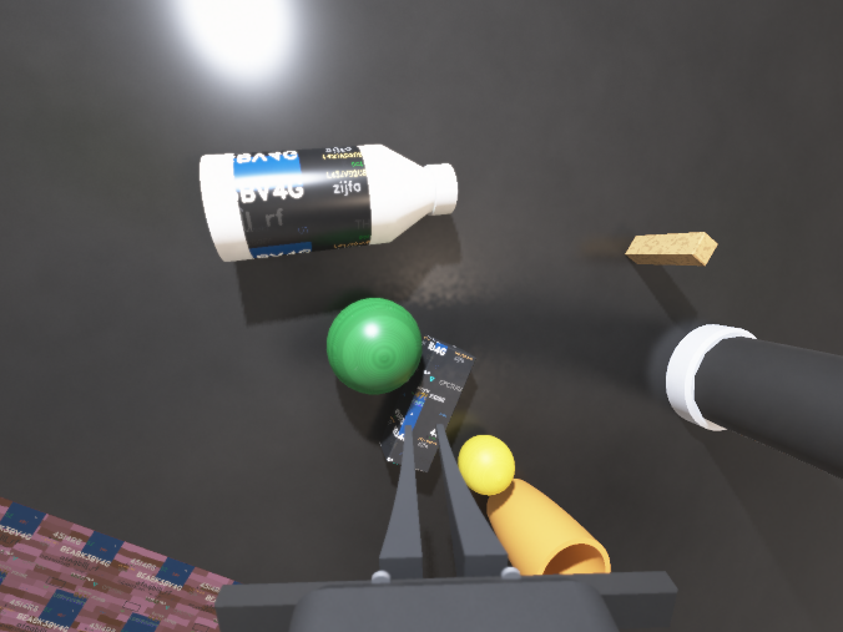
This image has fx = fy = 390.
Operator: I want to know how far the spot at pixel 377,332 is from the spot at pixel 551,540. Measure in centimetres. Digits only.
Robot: 17.0
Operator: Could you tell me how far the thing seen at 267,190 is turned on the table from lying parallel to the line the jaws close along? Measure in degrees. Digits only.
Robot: 5
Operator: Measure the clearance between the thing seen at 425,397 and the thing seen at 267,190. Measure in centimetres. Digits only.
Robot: 7.2
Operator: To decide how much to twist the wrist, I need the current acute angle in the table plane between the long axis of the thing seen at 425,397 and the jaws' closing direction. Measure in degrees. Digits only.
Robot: 65
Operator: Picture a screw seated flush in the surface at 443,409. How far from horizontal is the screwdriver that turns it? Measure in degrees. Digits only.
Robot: 90
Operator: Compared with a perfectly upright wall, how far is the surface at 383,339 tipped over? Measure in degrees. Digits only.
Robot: 70
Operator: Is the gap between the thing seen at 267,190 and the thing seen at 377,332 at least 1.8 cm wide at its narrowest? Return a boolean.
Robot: true
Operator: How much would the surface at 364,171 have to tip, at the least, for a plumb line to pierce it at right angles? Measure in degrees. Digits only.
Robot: 20
